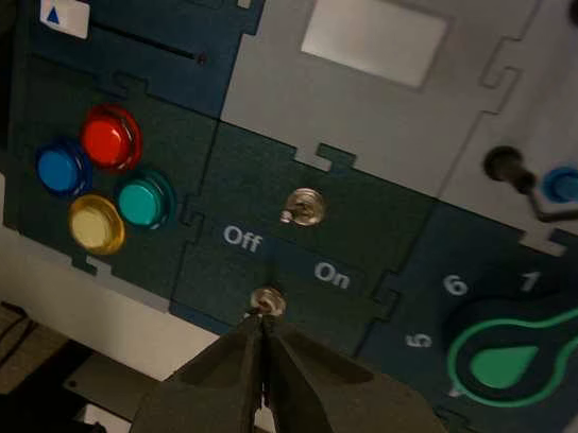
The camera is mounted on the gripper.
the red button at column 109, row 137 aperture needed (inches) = 1
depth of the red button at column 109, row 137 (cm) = 21
